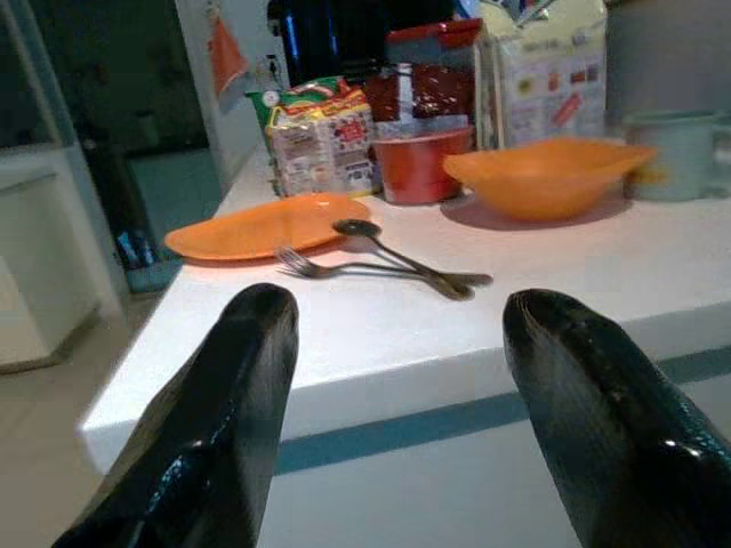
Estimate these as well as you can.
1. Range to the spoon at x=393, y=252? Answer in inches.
15.3
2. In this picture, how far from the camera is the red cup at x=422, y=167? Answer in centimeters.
52.5
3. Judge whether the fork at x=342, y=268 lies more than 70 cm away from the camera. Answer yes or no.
no
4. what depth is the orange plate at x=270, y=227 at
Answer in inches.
21.3
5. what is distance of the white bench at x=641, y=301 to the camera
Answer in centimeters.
27.9
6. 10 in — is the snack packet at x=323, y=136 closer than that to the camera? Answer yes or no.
no
